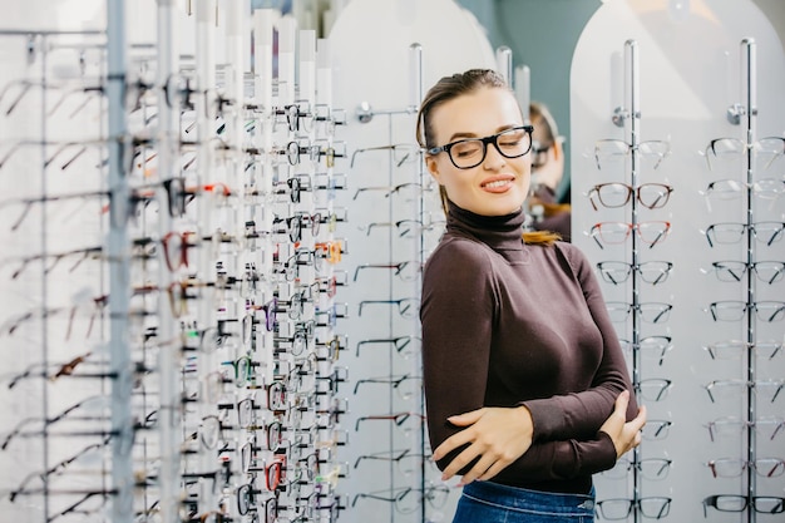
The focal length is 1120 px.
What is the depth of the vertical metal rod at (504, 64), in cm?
427.3
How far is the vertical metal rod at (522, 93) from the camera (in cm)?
532.4
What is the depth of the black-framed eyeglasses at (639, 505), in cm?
432.4
